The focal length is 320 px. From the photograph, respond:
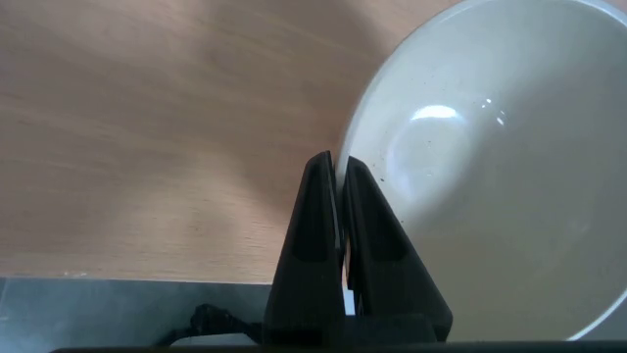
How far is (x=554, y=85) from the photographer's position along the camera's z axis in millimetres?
161

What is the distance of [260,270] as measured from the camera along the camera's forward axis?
0.165m

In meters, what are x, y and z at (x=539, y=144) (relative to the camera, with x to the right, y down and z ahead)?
(0.128, -0.021, 0.179)

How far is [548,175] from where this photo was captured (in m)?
0.180

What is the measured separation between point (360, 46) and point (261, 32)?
7.6cm

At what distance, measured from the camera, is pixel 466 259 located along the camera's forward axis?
0.188m

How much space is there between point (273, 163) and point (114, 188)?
0.078m

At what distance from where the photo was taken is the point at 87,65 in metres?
0.145

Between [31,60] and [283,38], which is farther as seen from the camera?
[283,38]

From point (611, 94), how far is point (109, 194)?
0.237 metres

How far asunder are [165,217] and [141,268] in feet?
0.079

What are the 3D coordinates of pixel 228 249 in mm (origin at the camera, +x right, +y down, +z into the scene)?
(-42, 34, 159)

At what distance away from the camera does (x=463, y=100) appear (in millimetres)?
176

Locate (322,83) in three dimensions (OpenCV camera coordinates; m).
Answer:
(0.006, -0.064, 0.207)

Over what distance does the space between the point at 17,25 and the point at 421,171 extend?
0.207 meters

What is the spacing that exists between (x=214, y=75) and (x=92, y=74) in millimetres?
56

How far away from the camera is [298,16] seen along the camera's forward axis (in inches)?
8.25

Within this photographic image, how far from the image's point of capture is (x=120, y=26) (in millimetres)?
155

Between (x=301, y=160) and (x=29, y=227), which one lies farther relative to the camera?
(x=301, y=160)

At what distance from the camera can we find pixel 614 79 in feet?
0.480
